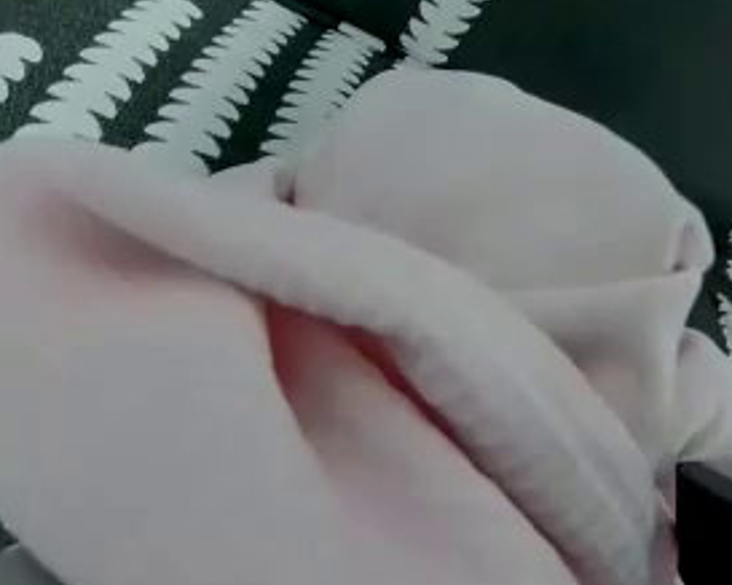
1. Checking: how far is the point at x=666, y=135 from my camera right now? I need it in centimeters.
It's about 33.8 centimeters away.
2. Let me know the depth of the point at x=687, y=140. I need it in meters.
Approximately 0.334 meters.
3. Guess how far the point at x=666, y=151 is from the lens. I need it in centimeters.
Its depth is about 35.1 centimeters.
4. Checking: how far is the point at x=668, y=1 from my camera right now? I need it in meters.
0.240 meters.
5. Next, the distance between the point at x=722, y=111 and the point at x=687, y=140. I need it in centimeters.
Roughly 5.3 centimeters in a straight line.
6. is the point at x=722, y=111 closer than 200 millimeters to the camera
No.
